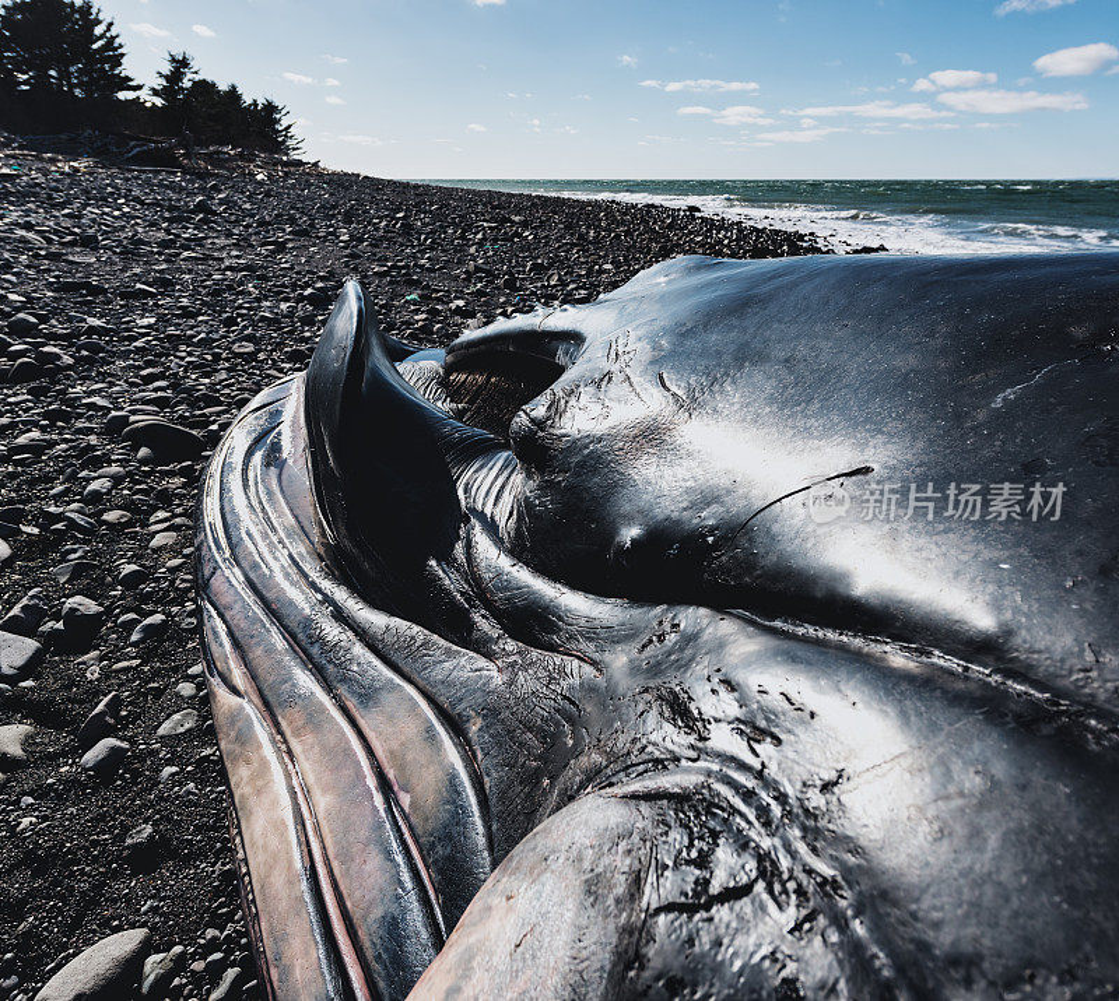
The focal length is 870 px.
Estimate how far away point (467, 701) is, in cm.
119.7
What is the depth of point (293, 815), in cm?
120.2
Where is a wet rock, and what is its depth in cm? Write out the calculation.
Location: (164, 441)
Edge pixels: (125, 429), (203, 449)
Apparent span = sqrt((203 - 125)^2 + (449 - 429)^2) = 81 px
Physical span ≈ 24.0 cm
Distance from the camera = focal length * physical span / apparent span = 870 * 24.0 / 81 = 257.8 cm
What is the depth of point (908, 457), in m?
0.99
